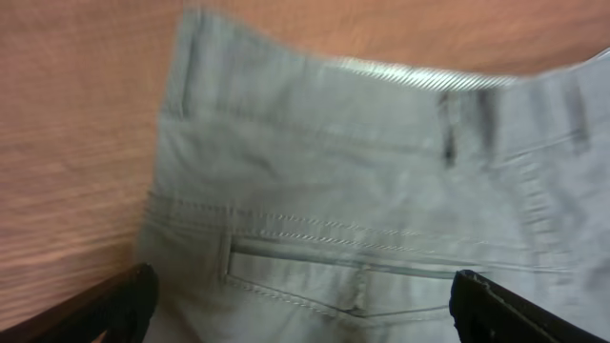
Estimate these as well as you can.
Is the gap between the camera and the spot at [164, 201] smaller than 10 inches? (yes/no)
yes

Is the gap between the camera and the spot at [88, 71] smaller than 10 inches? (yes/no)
yes

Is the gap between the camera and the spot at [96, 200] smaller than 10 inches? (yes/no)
yes

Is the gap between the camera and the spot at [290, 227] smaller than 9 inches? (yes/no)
yes

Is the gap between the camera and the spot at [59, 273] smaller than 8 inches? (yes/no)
yes

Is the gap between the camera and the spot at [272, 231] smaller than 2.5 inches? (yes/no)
no

